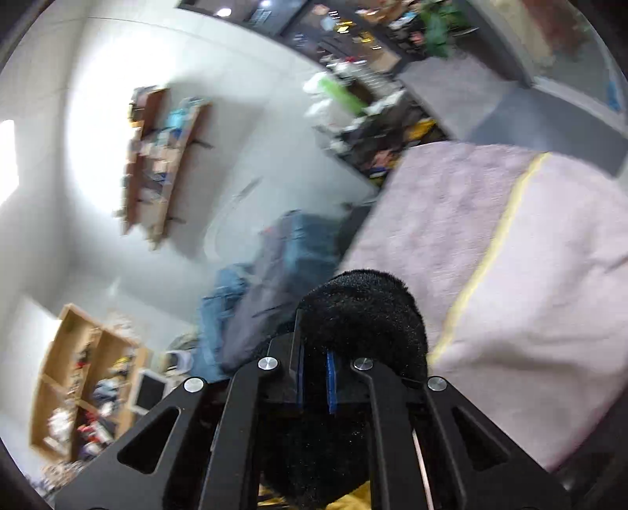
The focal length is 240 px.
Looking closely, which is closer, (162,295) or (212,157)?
(212,157)

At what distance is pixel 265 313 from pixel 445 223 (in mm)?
975

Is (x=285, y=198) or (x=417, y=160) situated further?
(x=285, y=198)

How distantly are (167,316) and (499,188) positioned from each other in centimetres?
315.1

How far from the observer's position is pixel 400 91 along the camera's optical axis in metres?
0.583

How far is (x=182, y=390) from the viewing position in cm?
6.1

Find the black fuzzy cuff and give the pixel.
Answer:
(365, 314)

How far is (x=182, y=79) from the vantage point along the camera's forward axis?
3.311ft

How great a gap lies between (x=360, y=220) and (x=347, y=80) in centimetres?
71.0

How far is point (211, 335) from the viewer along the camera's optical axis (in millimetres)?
1847

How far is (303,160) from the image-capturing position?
4.547 ft

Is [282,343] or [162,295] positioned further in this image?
[162,295]

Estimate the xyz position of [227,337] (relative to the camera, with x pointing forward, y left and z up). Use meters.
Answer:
(1.810, 0.702, -0.674)

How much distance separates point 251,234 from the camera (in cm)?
175.6

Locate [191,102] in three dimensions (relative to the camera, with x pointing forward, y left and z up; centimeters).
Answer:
(110.6, 73.4, 92.5)

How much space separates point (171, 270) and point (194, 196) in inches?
35.37

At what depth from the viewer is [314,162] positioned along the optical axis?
1393mm

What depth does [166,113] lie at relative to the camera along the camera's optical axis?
1130mm
